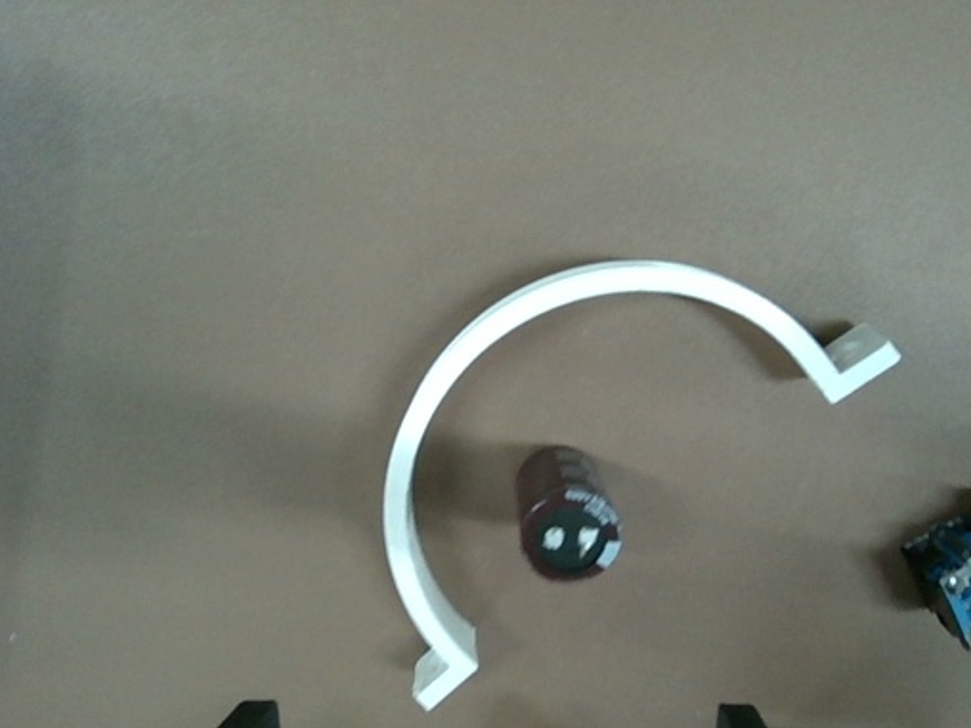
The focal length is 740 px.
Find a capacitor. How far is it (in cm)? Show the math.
Location: (566, 514)
Edge pixels: (520, 517), (611, 507)
Apparent size = sqrt((611 - 520)^2 + (517 - 507)^2) = 92 px
Actual size: about 2.7 cm
Depth = focal length * actual size / apparent size = 740 * 2.7 / 92 = 21.7 cm
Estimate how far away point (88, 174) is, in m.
0.219
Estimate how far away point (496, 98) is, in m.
0.220
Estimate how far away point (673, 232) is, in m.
0.236
